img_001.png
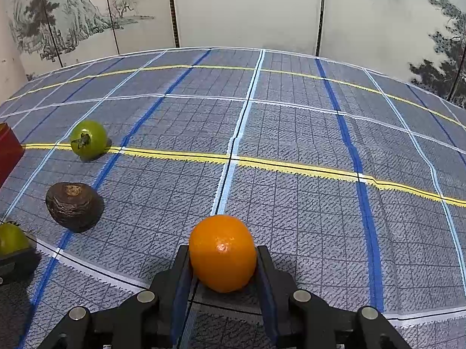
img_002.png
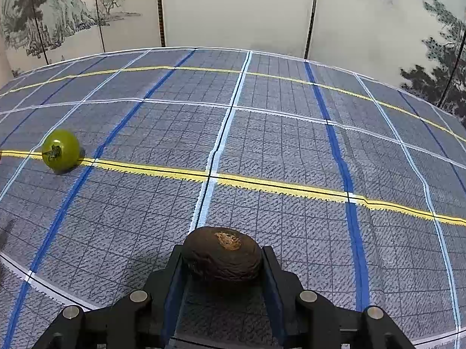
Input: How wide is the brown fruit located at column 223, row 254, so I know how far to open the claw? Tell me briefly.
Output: Approximately 3.7 centimeters.
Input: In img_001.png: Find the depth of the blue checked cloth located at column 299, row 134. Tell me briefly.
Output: About 20.2 centimeters from the camera.
